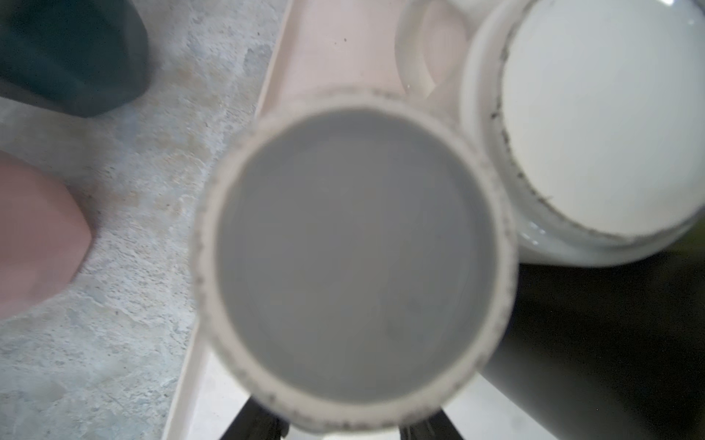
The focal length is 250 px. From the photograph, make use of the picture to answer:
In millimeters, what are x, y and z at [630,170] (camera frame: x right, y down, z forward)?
(77, -17, 66)

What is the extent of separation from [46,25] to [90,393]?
16.3 centimetres

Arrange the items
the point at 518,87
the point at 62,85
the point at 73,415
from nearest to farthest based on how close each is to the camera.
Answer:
1. the point at 518,87
2. the point at 62,85
3. the point at 73,415

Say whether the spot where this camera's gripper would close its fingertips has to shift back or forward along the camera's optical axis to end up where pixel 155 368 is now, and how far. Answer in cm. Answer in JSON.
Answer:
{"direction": "forward", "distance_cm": 4.3}

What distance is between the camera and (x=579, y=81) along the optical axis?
2.55 inches

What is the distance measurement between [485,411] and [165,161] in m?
0.230

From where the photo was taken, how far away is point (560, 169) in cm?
6.5

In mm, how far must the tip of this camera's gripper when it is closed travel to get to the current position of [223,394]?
81

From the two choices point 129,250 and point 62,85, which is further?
point 129,250

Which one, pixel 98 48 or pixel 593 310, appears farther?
pixel 98 48

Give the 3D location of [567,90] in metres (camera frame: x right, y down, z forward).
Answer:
(0.060, -0.036, 0.065)

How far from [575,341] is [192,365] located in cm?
16.4

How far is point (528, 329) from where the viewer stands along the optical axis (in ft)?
0.304

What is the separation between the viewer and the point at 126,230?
0.457 feet

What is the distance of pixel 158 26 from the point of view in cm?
14.4

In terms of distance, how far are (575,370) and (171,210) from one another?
18.6 cm

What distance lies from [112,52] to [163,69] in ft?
0.103

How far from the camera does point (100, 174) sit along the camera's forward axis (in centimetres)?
14.0

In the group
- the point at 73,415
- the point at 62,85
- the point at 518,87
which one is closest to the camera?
the point at 518,87

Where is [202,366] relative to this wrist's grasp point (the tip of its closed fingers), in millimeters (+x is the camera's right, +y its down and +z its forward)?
(-73, 15, 41)

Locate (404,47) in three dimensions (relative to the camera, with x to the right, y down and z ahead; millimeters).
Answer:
(31, -84, 116)

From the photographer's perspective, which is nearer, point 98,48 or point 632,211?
point 632,211

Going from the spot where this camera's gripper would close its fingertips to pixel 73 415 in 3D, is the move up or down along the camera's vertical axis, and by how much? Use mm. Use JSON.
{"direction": "down", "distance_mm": 41}

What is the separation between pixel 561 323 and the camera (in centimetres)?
8.1

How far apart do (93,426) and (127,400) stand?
23 mm

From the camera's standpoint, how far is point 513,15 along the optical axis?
0.065 meters

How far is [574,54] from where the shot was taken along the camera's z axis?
0.212 feet
